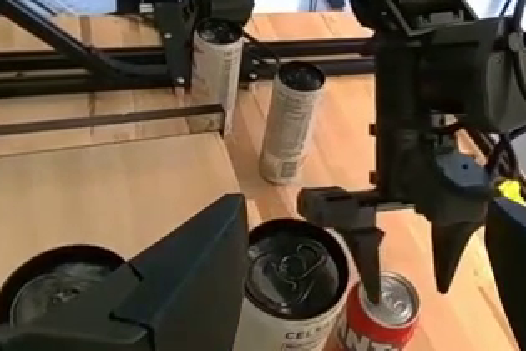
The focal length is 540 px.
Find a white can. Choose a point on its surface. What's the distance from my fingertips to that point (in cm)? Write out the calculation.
Where the fingertips would meet: at (382, 216), depth: about 10.9 cm
White can: at (217, 34), depth: about 63.9 cm
Ahead = object depth - fingertip depth = 63.9 - 10.9 = 53.0 cm
Right of the fingertips: about -14.3 cm
Down from the fingertips: about -12.4 cm
Total distance = sqrt(ahead^2 + right^2 + down^2) = sqrt(53.0^2 + (-14.3)^2 + (-12.4)^2) = 56.3 cm
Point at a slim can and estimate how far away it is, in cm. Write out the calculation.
Location: (299, 76)
Edges: (267, 117), (311, 128)
Size in pixels = sqrt((311 - 267)^2 + (128 - 117)^2) = 45 px
Physical size: about 5.2 cm
Depth = focal length * physical size / size in pixels = 540 * 5.2 / 45 = 62.4 cm
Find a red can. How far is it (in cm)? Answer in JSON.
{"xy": [374, 330], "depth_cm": 45.0}
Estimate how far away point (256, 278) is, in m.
0.25
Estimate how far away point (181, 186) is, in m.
0.47
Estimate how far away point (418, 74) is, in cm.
39.5
